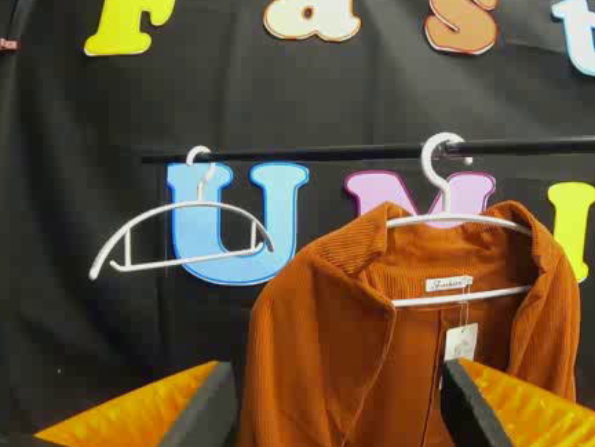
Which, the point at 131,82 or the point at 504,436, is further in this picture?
the point at 131,82

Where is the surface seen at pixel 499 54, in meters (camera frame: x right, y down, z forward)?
(0.510, -0.476, 0.953)

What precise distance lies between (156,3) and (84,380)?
3.757 feet

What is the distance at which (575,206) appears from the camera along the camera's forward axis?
0.979 meters

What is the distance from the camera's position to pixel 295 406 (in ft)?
1.472

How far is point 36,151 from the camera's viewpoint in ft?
3.197

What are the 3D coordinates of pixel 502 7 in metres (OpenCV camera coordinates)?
(0.534, -0.633, 0.935)

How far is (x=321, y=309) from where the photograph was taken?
426 mm

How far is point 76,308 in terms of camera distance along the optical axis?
1025 millimetres

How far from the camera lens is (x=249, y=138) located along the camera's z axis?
1004mm

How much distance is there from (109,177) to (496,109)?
0.970m

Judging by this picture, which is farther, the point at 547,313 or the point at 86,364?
the point at 86,364

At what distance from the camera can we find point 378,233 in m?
0.421

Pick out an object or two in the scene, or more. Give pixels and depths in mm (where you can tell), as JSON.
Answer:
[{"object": "shirt", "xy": [361, 377], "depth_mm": 437}, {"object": "bare hanger", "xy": [175, 231]}, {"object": "rail", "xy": [561, 145]}]

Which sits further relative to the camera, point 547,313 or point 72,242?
point 72,242

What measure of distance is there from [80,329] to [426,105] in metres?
1.086

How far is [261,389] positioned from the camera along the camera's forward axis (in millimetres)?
442

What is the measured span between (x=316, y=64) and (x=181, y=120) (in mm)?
358
